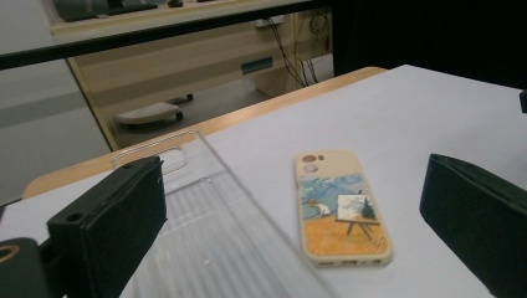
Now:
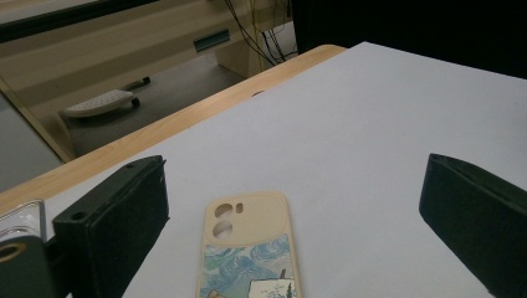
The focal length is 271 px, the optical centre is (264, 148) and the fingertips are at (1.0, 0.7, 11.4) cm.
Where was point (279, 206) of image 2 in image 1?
[350, 158]
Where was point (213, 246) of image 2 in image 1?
[305, 176]
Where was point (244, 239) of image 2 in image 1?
[328, 173]
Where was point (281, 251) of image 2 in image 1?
[357, 181]
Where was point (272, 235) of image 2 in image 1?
[349, 172]
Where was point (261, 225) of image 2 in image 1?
[339, 167]
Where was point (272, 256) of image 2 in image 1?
[351, 183]
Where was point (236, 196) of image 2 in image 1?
[317, 151]
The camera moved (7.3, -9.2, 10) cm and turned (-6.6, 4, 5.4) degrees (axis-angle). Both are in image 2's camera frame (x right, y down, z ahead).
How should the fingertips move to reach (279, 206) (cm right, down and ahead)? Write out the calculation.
Match in image 1: (350, 158)
Lens distortion: small
With the camera's turn undone = (350, 158) rotated by (6.6, -4, -5.4) degrees = (329, 120)
Parallax in y = 120 − 206 = -86 px
Pixels from centre = 120 − 148 = -28 px
Depth = (focal length × move down − pixels from centre × move ahead) ÷ parallax = (271 × (-9.2) − (-28) × 10) ÷ (-86) = (-2493.2 − (-280)) ÷ (-86) = -2213.2 ÷ (-86) = 25.7 cm
Right of the camera = (x − centre x) × depth ÷ focal length = (279 − 264) × 25.7 ÷ 271 = 1.4 cm
Down from the camera = (y − centre y) × depth ÷ focal length = (206 − 148) × 25.7 ÷ 271 = 5.5 cm
From the fingertips = (right, down, depth) − fingertips = (1.4, 5.5, 25.7) − (1.0, 0.7, 11.4) = (0.4, 4.8, 14.3) cm
Between the fingers? no
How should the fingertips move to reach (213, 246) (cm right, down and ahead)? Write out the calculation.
Match in image 1: (305, 176)
Lens distortion: small
With the camera's turn undone = (305, 176) rotated by (6.6, -4, -5.4) degrees = (287, 142)
Parallax in y = 142 − 246 = -104 px
Pixels from centre = 142 − 148 = -6 px
Depth = (focal length × move down − pixels from centre × move ahead) ÷ parallax = (271 × (-9.2) − (-6) × 10) ÷ (-104) = (-2493.2 − (-60)) ÷ (-104) = -2433.2 ÷ (-104) = 23.4 cm
Right of the camera = (x − centre x) × depth ÷ focal length = (213 − 264) × 23.4 ÷ 271 = -4.4 cm
Down from the camera = (y − centre y) × depth ÷ focal length = (246 − 148) × 23.4 ÷ 271 = 8.5 cm
From the fingertips = (right, down, depth) − fingertips = (-4.4, 8.5, 23.4) − (1.0, 0.7, 11.4) = (-5.4, 7.8, 12.0) cm
Between the fingers? no
